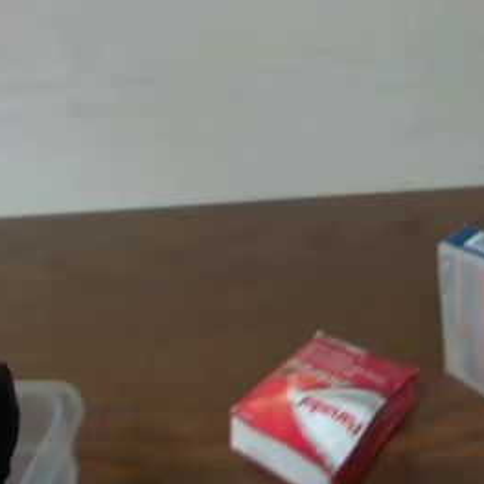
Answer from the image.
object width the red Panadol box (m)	0.069
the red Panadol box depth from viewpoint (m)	0.307
